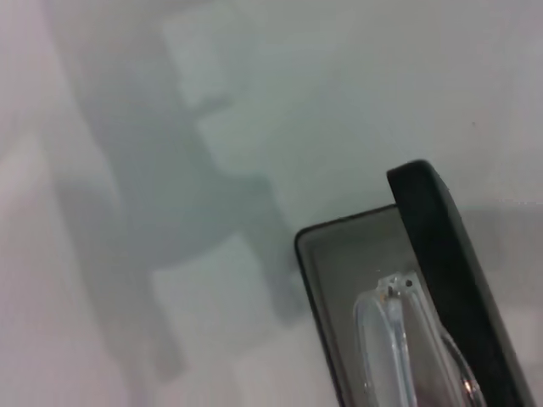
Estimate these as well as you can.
the spot at 332,180 observed depth ... 28 cm.
measured depth of the spot at 472,51 ... 30 cm.
the spot at 498,35 range from camera ... 31 cm.
nearer item, the spot at 314,354 vs the spot at 503,113 ... The spot at 314,354.
the spot at 181,93 vs the spot at 211,389 nearer camera ... The spot at 211,389.
the spot at 498,35–the spot at 503,113 distance ... 5 cm.
the spot at 332,180 / the spot at 181,93 distance ... 10 cm.
